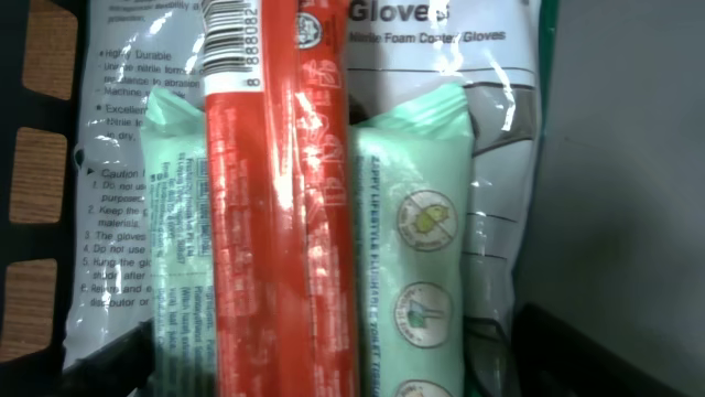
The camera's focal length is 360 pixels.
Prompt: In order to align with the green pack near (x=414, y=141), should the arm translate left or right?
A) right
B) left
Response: A

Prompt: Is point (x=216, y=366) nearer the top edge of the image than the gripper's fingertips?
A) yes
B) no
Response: B

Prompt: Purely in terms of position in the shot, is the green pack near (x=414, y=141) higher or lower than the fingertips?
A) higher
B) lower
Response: A

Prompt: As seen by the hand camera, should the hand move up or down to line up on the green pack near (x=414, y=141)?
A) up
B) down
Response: A

